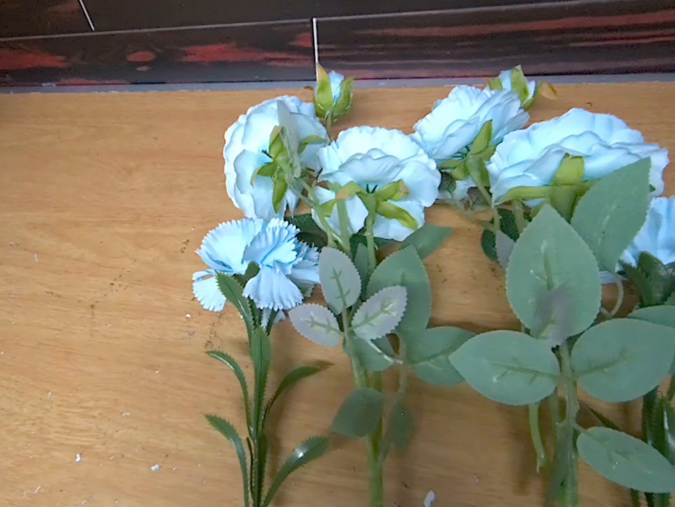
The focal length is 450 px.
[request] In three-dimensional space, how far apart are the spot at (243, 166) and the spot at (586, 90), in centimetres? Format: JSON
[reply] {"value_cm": 27.1}
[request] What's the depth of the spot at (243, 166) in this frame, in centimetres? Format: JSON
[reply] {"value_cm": 29.0}
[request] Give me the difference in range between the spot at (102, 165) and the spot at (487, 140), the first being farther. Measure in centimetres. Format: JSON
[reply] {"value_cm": 7.4}
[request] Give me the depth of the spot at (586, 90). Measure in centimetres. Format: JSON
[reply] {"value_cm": 40.2}
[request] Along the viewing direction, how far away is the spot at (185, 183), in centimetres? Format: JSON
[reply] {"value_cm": 35.5}
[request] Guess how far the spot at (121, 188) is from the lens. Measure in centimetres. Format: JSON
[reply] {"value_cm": 35.3}
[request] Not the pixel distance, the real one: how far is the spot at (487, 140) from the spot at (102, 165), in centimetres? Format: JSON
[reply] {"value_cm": 30.1}
